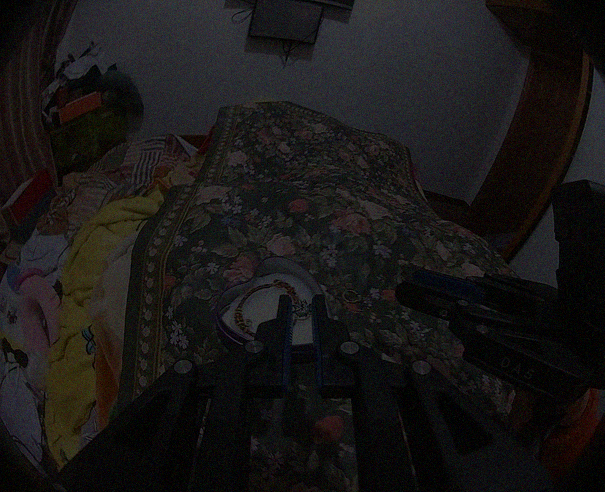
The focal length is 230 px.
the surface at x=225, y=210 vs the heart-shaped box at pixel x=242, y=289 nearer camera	The heart-shaped box at pixel x=242, y=289.
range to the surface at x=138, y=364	172 mm.
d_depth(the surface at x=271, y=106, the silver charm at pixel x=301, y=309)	482 mm.
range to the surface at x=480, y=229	1754 mm.
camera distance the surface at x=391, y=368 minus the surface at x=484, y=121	-1328 mm.
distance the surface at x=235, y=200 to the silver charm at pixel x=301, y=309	192 mm.
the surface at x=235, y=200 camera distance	317 mm.
